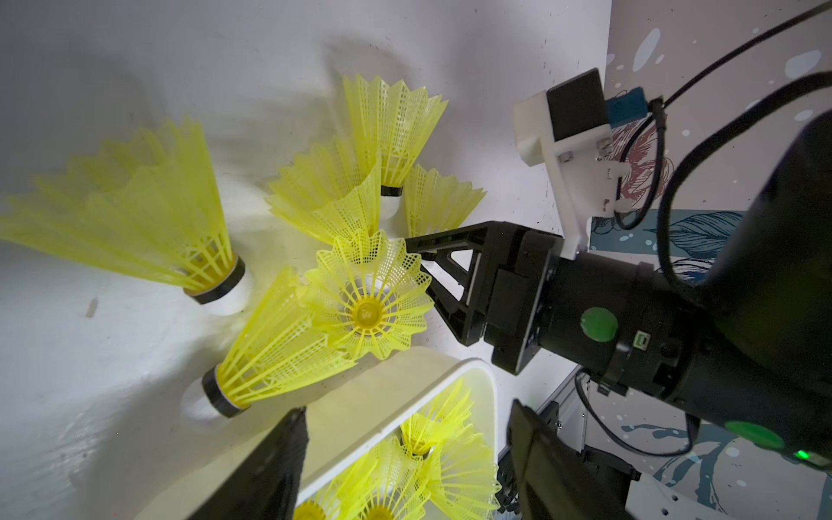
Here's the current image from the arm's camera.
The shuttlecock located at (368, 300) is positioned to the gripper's left.
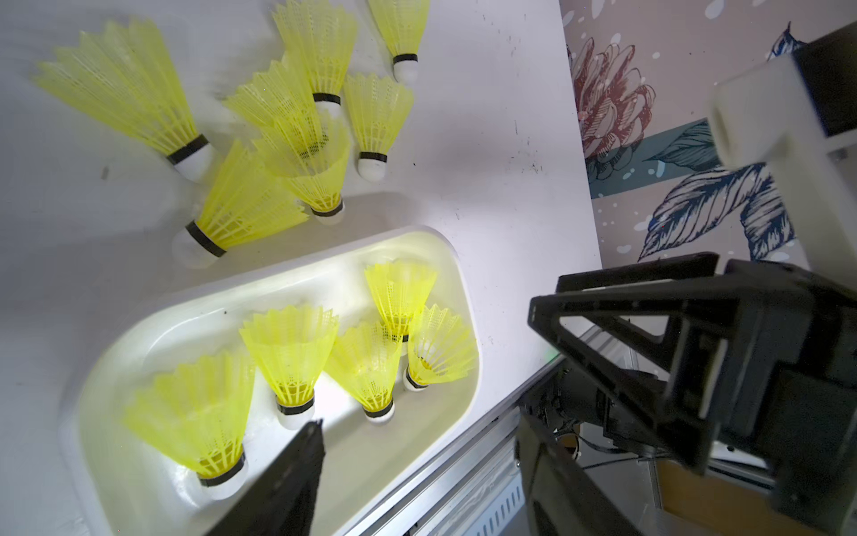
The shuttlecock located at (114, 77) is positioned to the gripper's left.
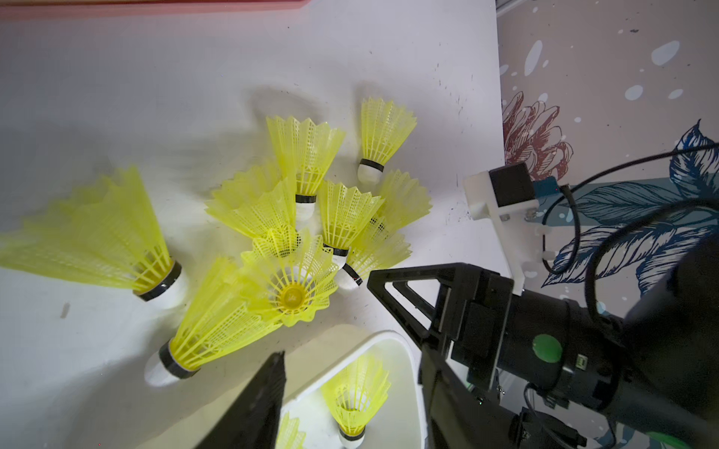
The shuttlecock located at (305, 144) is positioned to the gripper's left.
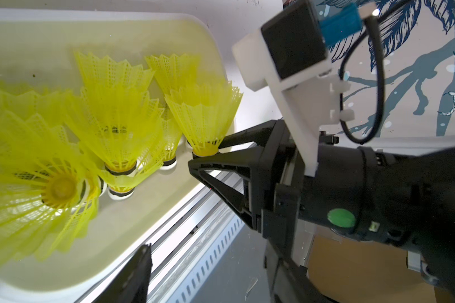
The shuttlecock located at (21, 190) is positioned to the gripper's left.
